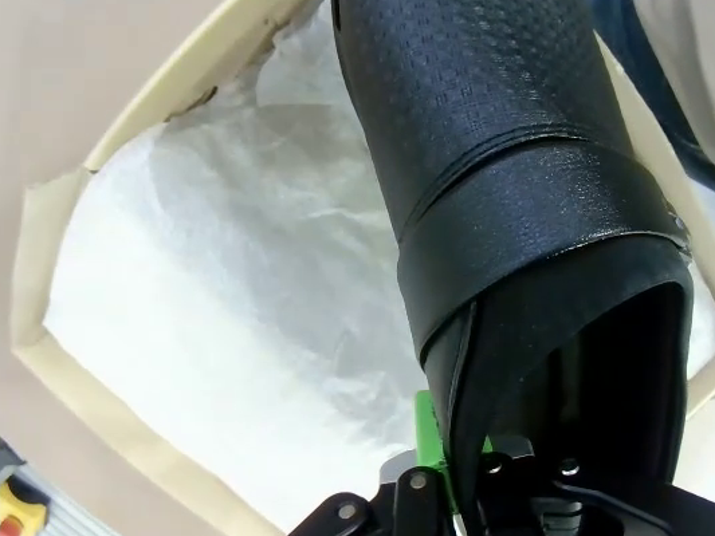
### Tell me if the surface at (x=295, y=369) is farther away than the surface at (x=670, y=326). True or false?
true

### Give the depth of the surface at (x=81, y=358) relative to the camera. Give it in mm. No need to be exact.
339 millimeters

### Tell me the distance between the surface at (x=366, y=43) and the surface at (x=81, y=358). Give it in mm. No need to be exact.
338 millimeters

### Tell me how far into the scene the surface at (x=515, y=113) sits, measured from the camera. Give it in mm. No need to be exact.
96 millimeters

